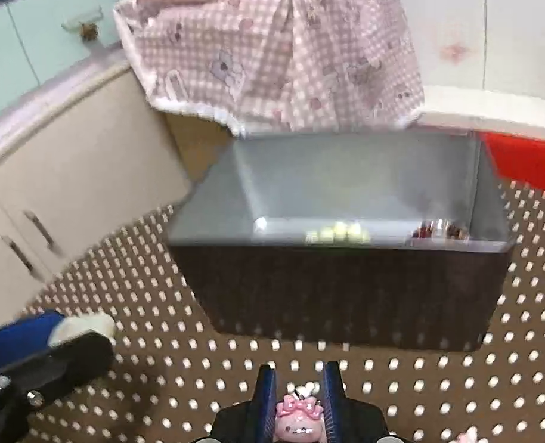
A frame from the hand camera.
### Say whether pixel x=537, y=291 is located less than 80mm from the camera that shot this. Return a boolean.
False

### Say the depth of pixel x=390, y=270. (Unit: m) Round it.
Approximately 0.13m.

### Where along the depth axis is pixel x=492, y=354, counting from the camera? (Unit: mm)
Approximately 145mm.

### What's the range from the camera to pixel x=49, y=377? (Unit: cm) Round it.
Approximately 10cm.

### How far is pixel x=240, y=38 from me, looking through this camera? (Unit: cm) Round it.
Approximately 69cm.

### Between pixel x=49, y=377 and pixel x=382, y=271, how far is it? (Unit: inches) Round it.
Approximately 5in.

